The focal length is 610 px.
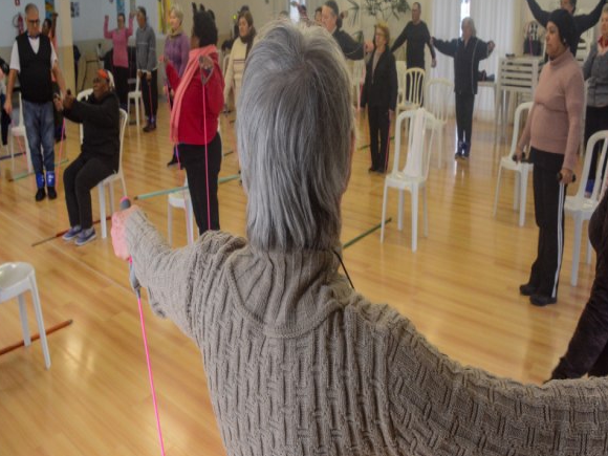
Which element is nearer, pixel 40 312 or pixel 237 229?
pixel 40 312

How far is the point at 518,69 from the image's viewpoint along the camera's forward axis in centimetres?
781

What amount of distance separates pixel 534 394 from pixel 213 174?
11.4 feet

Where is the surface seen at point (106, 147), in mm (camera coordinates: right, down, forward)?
(-1499, -612, 4633)

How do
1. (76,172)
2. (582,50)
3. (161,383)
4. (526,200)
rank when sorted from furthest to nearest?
(582,50)
(526,200)
(76,172)
(161,383)

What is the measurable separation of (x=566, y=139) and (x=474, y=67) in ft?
13.6

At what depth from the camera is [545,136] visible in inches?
130

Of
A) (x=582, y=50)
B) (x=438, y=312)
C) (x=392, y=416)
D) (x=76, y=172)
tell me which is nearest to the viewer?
(x=392, y=416)

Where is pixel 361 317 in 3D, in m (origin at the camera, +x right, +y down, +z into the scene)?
(0.08, 0.12, 0.82)

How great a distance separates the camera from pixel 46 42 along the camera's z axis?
5421mm

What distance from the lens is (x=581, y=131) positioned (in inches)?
123

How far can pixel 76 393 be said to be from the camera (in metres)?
2.88

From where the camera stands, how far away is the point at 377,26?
6.34 meters

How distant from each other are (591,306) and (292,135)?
1.11 m

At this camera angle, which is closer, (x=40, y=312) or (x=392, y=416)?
(x=392, y=416)

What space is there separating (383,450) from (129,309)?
311cm

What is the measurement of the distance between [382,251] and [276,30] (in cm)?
371

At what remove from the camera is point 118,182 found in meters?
6.28

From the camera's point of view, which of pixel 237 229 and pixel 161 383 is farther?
pixel 237 229

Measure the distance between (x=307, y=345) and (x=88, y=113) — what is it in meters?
4.04

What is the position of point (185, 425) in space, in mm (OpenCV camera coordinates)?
(-511, 847, 2640)

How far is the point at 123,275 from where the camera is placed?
13.7 ft

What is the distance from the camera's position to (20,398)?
285cm
